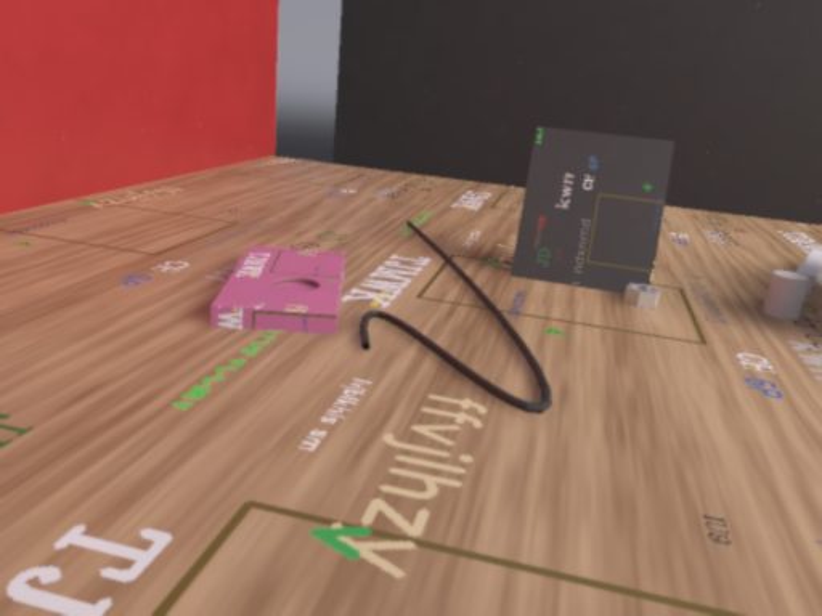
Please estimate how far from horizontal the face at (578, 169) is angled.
Approximately 65°
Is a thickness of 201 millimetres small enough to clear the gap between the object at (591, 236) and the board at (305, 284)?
No
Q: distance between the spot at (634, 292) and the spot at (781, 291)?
Approximately 94 millimetres
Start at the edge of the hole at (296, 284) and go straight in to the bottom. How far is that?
Approximately 4 millimetres
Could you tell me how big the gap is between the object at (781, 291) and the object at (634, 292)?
Approximately 72 millimetres
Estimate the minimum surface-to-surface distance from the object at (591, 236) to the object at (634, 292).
Approximately 6 millimetres
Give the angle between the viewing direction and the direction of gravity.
Approximately 71°
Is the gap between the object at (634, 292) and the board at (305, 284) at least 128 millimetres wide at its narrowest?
Yes
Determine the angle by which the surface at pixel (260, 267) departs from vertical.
Approximately 90°
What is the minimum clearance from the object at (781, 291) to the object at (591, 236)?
Approximately 72 millimetres
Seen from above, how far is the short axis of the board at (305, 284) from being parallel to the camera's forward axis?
Approximately 87°
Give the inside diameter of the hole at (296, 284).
Approximately 26 millimetres
